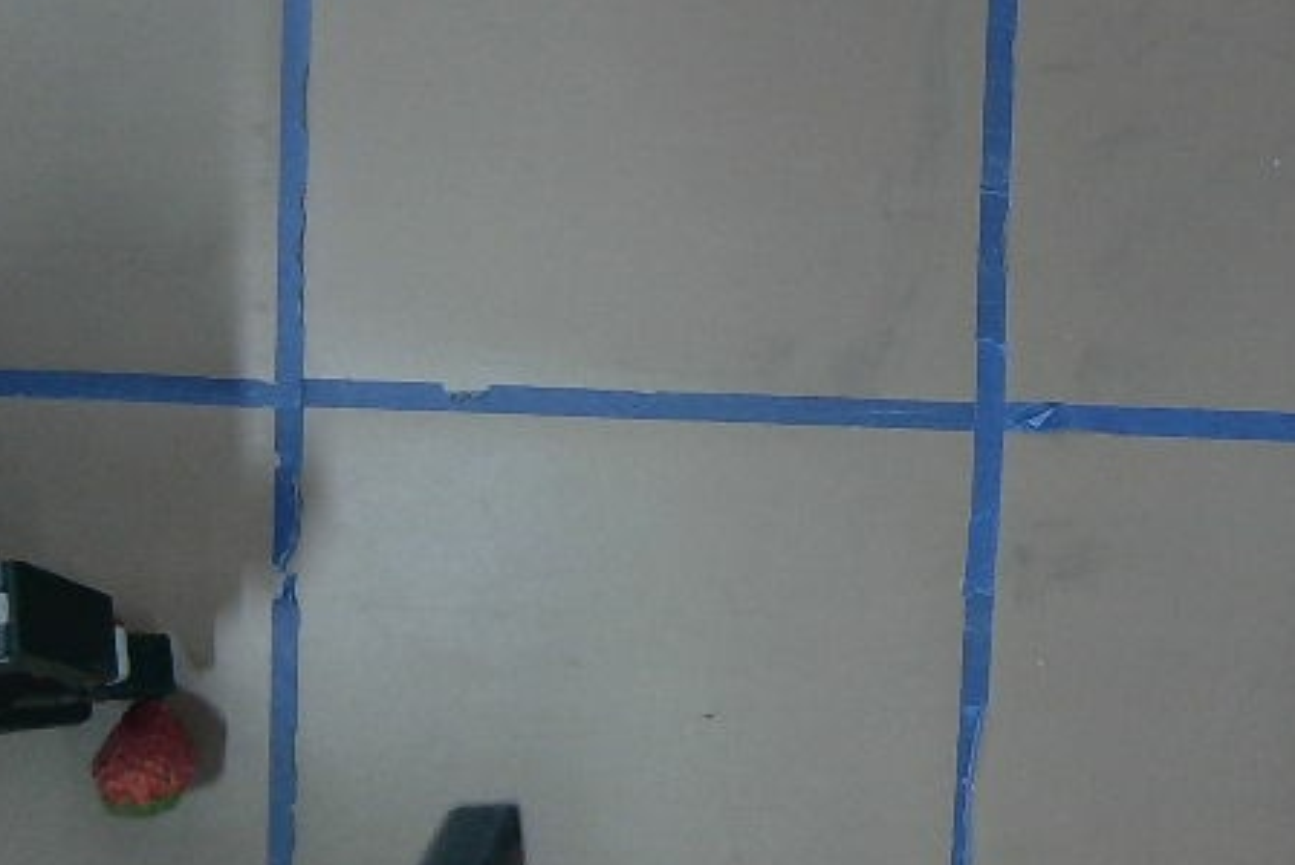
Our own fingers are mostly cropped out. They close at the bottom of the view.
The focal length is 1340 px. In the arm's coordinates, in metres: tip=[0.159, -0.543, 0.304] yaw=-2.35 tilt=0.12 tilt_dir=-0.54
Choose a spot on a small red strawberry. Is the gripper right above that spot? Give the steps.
Small red strawberry: pixel (145, 759)
Going straight down, the gripper lands at: (892, 519)
Gap right in the picture: about -0.255 m
Gap up in the picture: about -0.076 m
Picture right, in the arm's axes = (cos(yaw), sin(yaw)) = (cos(-2.35), sin(-2.35)) = (-0.703, -0.711)
Picture up, in the arm's axes = (-sin(yaw), cos(yaw)) = (0.711, -0.703)
Move = gap right * picture right + gap up * picture up = -0.255 * (-0.703, -0.711) + (-0.076) * (0.711, -0.703) = (0.125, 0.235) m
New position = tip + move = (0.159, -0.543) + (0.125, 0.235) = (0.284, -0.308) m
Distance to move = sqrt(0.125^2 + 0.235^2) = 0.266 m
Lined up (within 0.02 m)? 0.266 >= 0.02, so no
